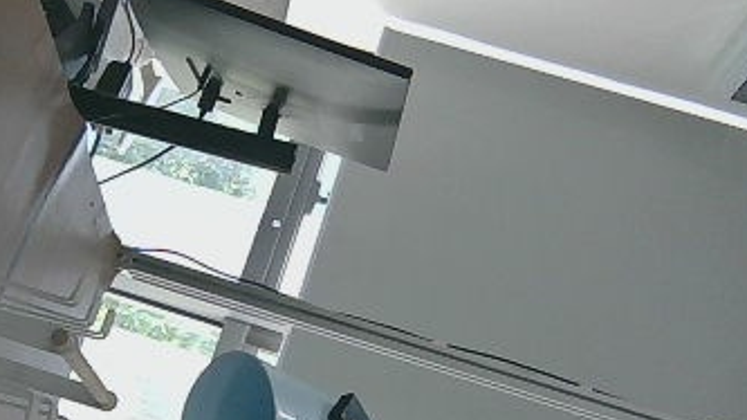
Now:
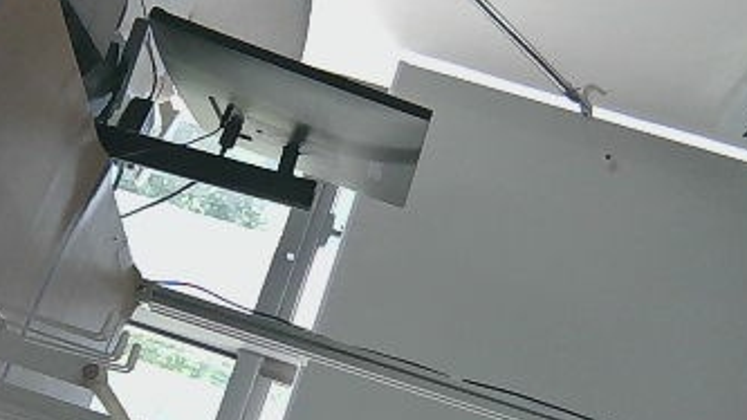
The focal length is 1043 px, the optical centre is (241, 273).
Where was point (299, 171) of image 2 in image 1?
[279, 134]
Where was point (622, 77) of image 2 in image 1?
[608, 40]
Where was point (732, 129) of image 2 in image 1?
[719, 92]
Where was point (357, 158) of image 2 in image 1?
[339, 120]
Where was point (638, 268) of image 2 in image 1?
[624, 233]
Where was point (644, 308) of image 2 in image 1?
[631, 274]
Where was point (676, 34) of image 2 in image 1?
out of view
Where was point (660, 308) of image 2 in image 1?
[647, 273]
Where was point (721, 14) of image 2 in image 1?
out of view
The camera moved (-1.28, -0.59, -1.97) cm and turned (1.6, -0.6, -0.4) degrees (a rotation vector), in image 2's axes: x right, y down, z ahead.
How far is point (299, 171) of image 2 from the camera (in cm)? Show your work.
In image 1: (279, 134)
Lens distortion: small
With the camera's turn undone = (279, 134) rotated by (-1.6, 0.6, 0.4) degrees = (291, 164)
Shift in x = 291 - 299 = -8 px, too small to triangulate
Estimated depth: about 153.9 cm
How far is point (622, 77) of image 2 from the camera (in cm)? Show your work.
In image 1: (608, 40)
Lens distortion: small
With the camera's turn undone = (608, 40) rotated by (-1.6, 0.6, 0.4) degrees = (620, 72)
Shift in y = 72 - 77 = -5 px, too small to triangulate
Estimated depth: about 282.7 cm
